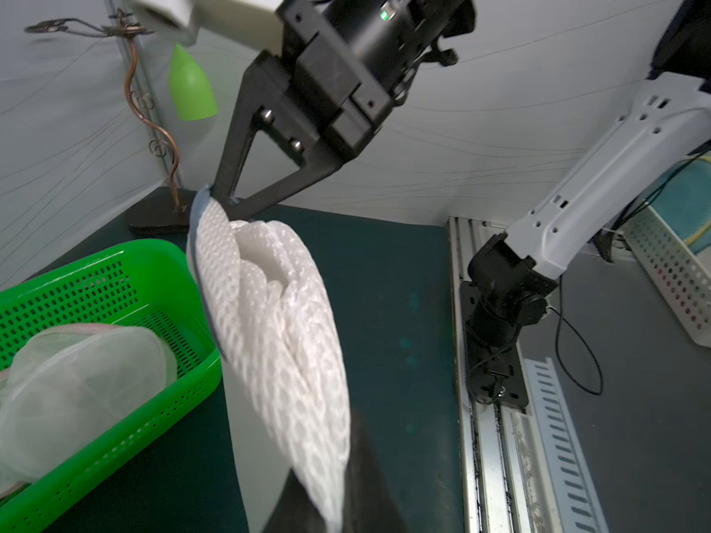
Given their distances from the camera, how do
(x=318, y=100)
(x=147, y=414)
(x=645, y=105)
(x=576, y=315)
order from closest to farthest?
(x=318, y=100)
(x=147, y=414)
(x=645, y=105)
(x=576, y=315)

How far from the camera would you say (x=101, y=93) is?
1.862 feet

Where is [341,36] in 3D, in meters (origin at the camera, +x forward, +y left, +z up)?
(0.142, 0.007, 0.105)

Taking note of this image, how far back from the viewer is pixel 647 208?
60.6cm

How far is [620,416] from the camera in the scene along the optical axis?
39.4cm

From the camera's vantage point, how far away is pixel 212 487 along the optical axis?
0.989ft

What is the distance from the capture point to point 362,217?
676mm

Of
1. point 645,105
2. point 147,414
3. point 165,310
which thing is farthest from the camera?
point 165,310

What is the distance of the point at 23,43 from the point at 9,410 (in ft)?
1.732

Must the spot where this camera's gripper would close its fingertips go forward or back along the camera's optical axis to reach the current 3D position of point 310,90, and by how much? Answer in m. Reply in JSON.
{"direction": "forward", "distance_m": 0.048}

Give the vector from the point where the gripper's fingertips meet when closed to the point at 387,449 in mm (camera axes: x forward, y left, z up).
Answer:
(247, -40, -144)

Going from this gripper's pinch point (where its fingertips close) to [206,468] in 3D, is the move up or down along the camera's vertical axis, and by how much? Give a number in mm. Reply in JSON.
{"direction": "down", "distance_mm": 152}

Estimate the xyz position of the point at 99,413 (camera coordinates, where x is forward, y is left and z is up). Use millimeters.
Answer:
(309, 276, -148)

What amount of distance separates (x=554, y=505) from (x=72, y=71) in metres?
0.936

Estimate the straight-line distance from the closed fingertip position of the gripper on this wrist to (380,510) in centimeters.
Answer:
3.7

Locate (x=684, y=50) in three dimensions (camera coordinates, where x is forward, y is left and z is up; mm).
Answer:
(271, -282, 174)

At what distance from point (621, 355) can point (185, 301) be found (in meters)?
0.630

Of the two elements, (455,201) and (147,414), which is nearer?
(147,414)

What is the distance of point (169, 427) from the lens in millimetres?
336

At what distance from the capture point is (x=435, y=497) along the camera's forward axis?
0.318m

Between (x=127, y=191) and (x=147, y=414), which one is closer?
(x=147, y=414)

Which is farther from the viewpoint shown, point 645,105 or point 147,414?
point 645,105

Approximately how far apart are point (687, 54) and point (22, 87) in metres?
0.852

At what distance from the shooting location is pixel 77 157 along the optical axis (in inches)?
21.52

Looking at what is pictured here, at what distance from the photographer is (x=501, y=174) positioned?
622 millimetres

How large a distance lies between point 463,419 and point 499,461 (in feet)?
0.163

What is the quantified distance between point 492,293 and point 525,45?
40.1 centimetres
